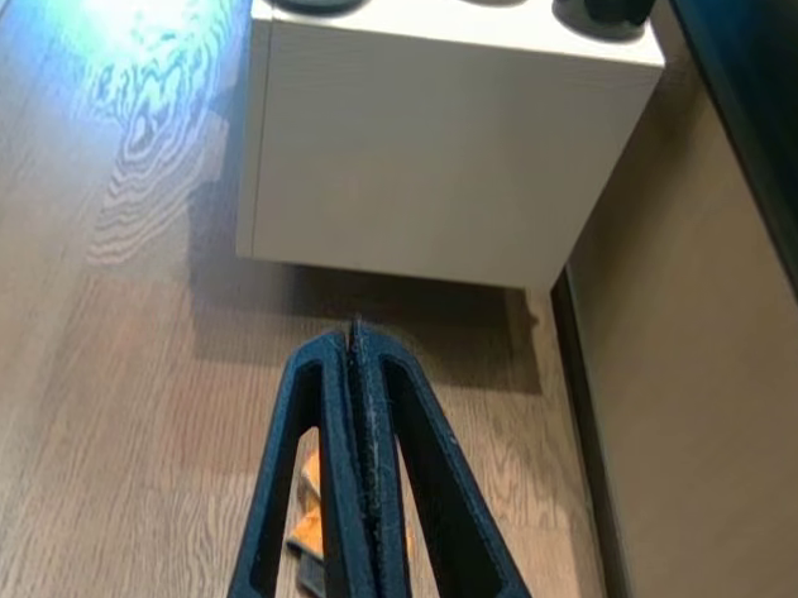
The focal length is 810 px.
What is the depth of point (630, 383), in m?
0.85
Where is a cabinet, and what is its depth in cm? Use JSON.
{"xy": [431, 172], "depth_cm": 83.7}
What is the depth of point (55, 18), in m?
1.40
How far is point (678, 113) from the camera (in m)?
0.81
